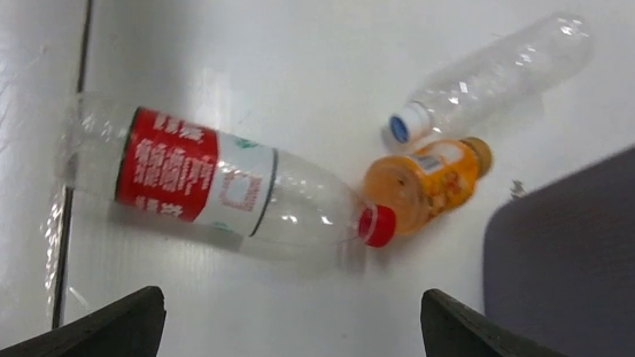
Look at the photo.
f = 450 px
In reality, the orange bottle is 52 mm wide.
